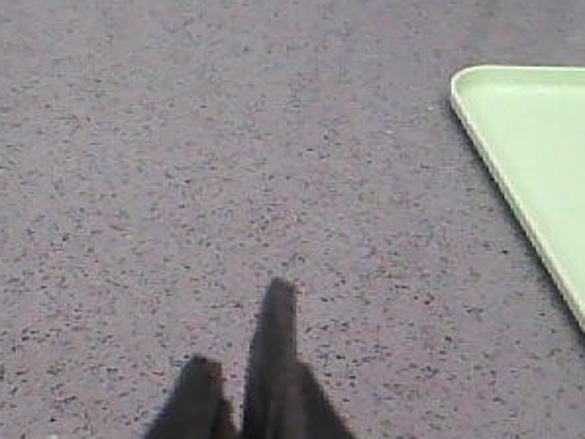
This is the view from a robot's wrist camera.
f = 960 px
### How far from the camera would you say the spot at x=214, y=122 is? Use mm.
510

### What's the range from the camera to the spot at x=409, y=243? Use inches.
17.5

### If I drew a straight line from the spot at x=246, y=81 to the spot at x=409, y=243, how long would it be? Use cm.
16.2

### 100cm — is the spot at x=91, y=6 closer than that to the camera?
Yes

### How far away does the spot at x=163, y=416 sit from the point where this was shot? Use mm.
105

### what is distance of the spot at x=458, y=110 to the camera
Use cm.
53.1

